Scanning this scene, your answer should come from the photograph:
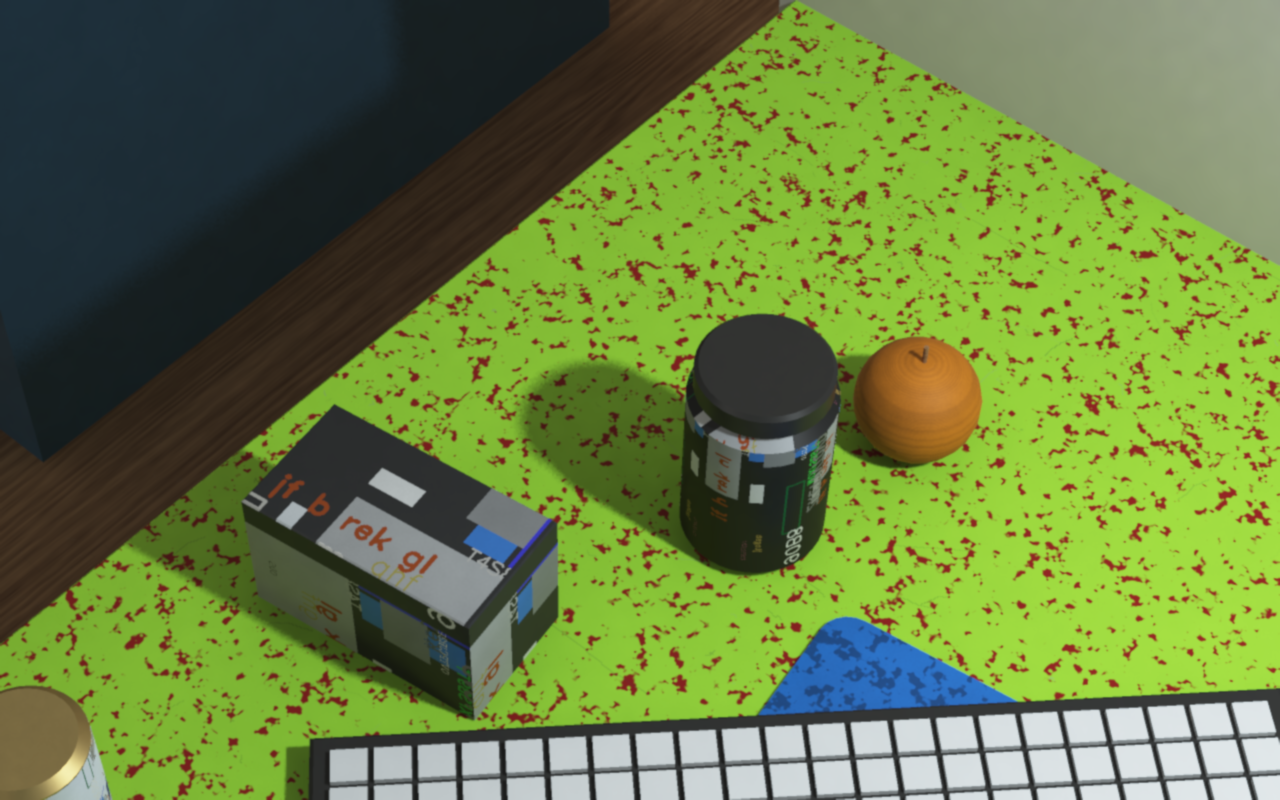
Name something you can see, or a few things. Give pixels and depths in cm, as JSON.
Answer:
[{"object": "box", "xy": [404, 559], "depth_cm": 101.7}]

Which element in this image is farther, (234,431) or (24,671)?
(234,431)

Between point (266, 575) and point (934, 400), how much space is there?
0.323m

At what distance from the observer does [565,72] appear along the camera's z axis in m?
2.389

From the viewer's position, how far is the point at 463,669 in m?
1.023

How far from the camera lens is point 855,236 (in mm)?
1250

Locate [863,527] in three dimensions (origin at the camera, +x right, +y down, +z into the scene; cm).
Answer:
(10.7, 6.1, 112.6)

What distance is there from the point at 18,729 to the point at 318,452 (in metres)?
0.214

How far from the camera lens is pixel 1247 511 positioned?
1137 mm

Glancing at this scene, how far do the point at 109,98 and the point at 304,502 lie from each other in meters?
0.920

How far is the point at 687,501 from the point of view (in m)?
1.092

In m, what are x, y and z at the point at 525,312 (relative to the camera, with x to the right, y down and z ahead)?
(-0.059, -0.045, 1.210)

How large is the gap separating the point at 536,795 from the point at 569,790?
0.047ft

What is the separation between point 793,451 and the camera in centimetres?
103.3

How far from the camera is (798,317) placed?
1.212 metres

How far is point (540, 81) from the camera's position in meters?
2.379

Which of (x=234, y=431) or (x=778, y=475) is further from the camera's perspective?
(x=234, y=431)

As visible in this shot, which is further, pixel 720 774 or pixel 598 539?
pixel 598 539
